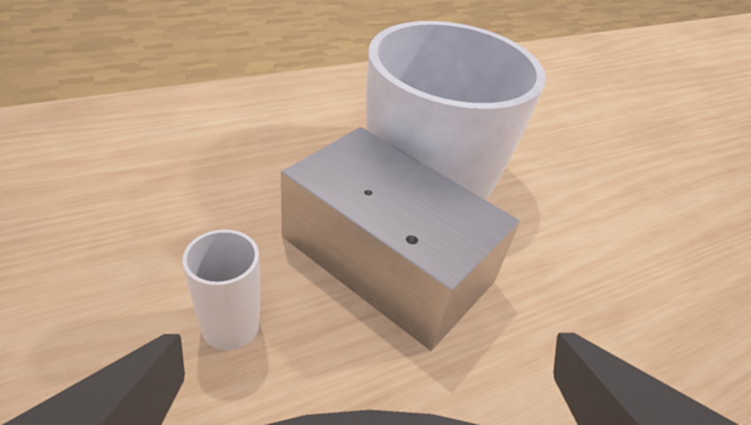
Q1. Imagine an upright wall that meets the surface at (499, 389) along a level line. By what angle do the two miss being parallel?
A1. 90°.

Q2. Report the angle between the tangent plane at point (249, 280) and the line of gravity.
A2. 0°.

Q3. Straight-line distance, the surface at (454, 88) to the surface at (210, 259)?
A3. 8.3 in.

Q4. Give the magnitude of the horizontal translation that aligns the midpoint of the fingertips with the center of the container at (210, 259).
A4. 3.5 in.

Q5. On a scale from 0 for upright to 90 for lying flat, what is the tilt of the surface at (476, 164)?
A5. 6°.

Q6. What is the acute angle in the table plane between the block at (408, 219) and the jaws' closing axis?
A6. 41°.

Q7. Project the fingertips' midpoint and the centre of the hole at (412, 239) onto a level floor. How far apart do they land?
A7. 3.5 in.

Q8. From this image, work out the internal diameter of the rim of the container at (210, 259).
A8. 1.1 in.

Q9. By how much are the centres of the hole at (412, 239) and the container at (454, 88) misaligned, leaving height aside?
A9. 4.7 in.

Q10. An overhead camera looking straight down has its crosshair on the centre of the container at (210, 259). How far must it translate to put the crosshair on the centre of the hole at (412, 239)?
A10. 3.3 in.

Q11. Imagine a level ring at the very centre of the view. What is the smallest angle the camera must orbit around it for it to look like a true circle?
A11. 47°.

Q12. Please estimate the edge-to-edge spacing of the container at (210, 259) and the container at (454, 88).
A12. 4.3 in.

